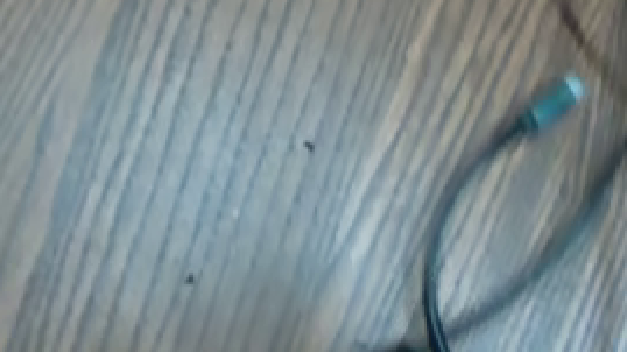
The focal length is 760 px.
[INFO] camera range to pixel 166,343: 10.9 inches
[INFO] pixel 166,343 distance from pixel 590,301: 6.1 inches
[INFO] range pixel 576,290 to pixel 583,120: 2.6 inches
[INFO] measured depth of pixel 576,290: 11.3 inches
